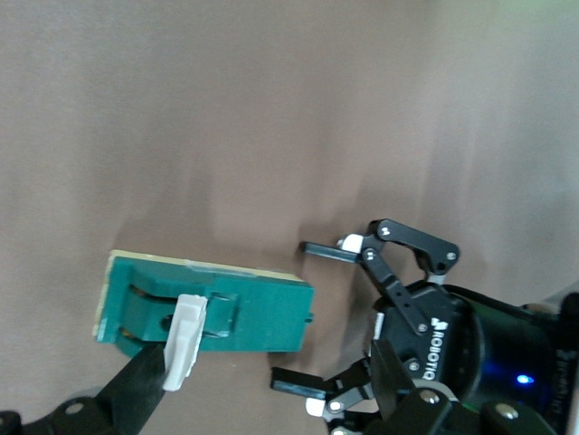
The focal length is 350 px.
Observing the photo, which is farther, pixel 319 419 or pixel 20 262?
pixel 319 419

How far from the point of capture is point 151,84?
19.2cm

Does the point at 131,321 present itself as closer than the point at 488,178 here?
Yes

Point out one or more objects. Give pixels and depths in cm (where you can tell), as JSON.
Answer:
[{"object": "lever", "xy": [185, 350], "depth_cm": 14.2}, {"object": "switch", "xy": [212, 307]}]

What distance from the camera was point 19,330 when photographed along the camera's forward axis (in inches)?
7.05

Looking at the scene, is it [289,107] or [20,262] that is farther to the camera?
[289,107]

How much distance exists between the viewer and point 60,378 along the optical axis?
190mm

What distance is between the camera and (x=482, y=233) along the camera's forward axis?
0.342 meters

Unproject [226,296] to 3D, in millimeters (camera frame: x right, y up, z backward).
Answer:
(-36, -43, -194)

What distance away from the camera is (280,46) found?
223 millimetres

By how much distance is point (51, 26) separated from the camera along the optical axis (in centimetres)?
16.9

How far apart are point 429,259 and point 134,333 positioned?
18.2 centimetres

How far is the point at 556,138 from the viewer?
0.380m

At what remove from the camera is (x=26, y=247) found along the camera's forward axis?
17.6 cm

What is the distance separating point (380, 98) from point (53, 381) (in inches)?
10.92

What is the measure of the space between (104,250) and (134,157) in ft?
0.178

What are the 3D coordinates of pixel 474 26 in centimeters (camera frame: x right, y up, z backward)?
(15.8, 16.6, -30.0)

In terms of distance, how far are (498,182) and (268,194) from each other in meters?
0.248
